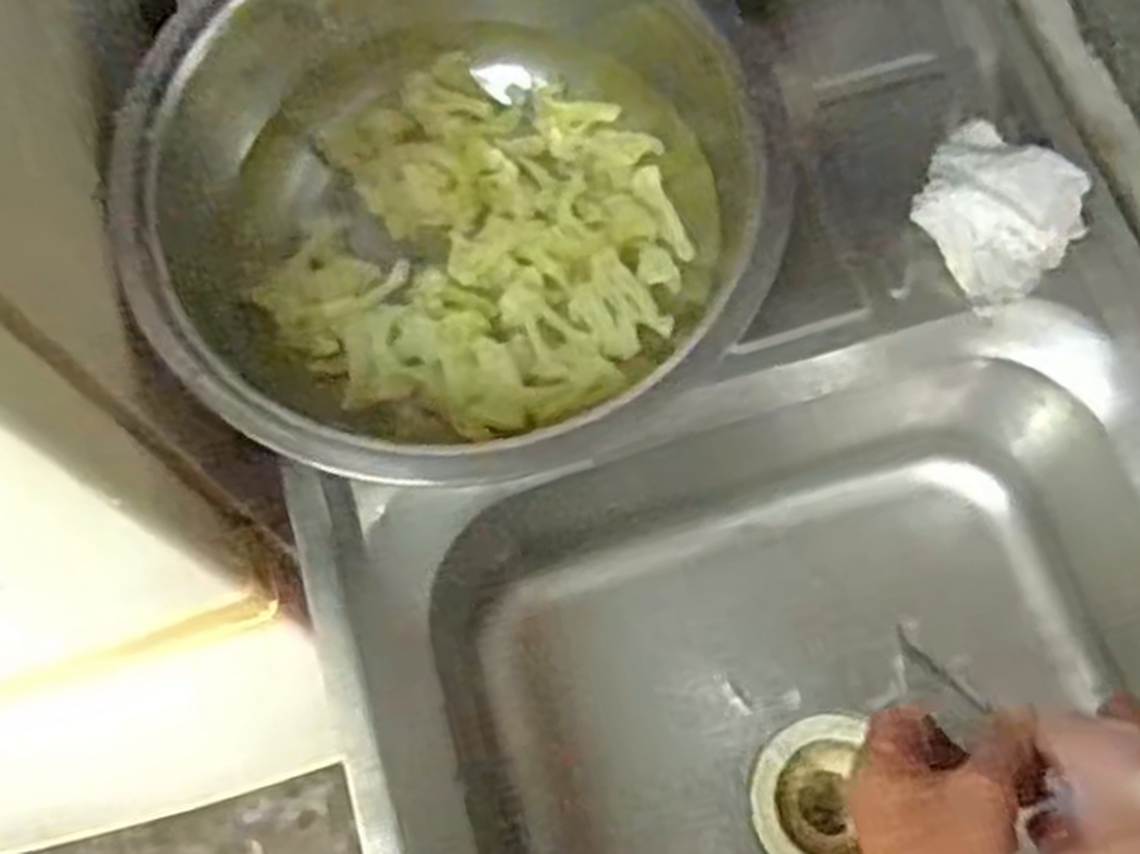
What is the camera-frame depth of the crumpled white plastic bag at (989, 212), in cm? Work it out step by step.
Edges: (1076, 164), (963, 296)
Physical size across the view ≈ 9.7 cm
Apparent size = sqrt((1076 - 963)^2 + (296 - 164)^2) = 174 px
Focal length ≈ 1150 px
Distance from the camera = focal length * physical size / apparent size = 1150 * 9.7 / 174 = 64.1 cm
